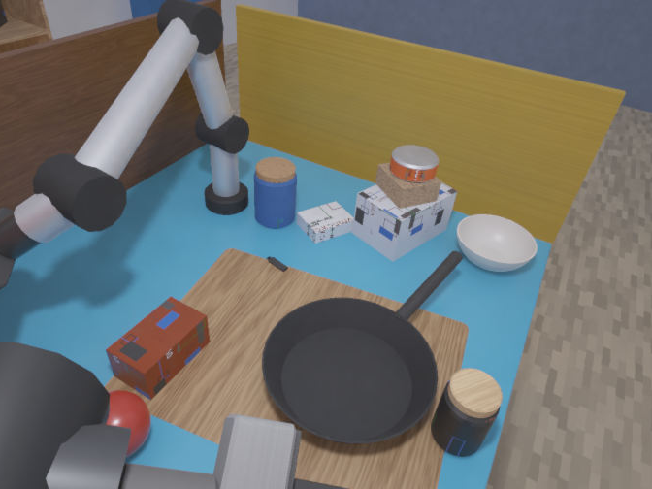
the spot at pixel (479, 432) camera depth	22.4 inches
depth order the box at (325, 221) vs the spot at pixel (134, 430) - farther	the box at (325, 221)
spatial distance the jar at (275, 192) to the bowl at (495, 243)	17.4 inches
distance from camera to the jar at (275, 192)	34.9 inches
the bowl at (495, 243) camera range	37.4 inches
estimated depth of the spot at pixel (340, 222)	36.7 inches
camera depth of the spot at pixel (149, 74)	24.9 inches
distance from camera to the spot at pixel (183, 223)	36.9 inches
